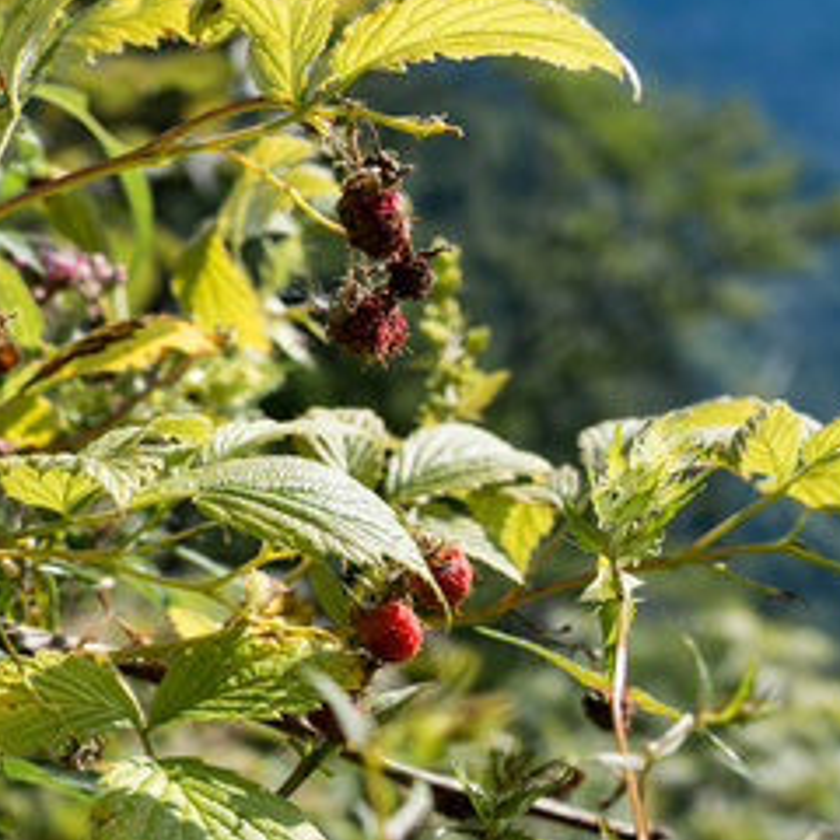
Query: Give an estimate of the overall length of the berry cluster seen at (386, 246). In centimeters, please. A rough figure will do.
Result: Probably 4 centimeters.
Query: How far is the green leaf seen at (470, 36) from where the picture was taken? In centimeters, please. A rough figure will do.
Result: Estimated at 28 centimeters.
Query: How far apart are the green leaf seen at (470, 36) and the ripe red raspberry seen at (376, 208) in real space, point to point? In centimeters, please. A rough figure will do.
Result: About 3 centimeters, straight-line.
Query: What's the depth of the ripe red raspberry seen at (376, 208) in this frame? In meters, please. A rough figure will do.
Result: 0.30 meters, roughly.
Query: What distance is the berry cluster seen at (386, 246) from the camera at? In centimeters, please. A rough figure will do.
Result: It's 30 centimeters away.
